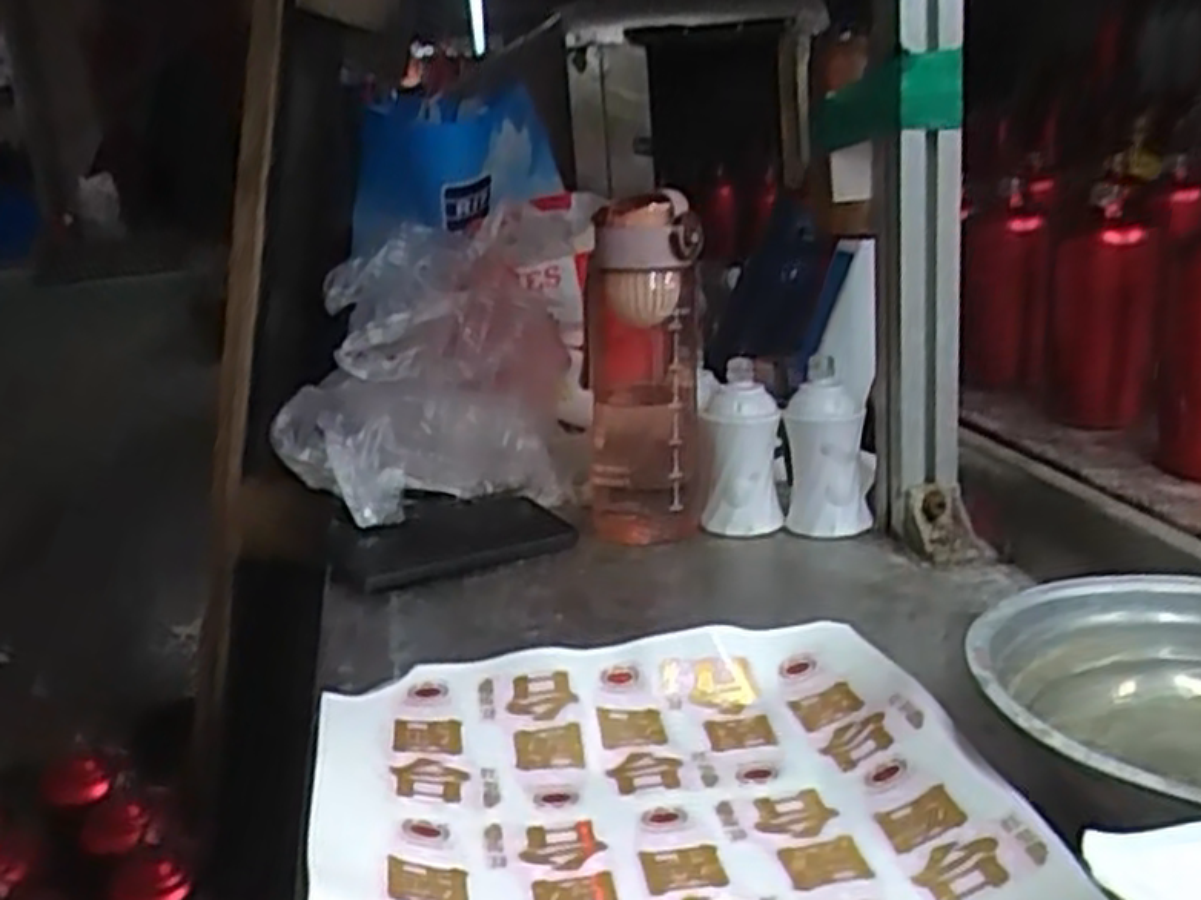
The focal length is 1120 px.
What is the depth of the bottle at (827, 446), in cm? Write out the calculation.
Edge pixels: (825, 355), (828, 539)
True span ≈ 12.9 cm
Span in pixels = √((828 - 825)² + (539 - 355)²) = 184 px
Distance from the camera = focal length · true span / span in pixels = 1120 · 12.9 / 184 = 78.5 cm
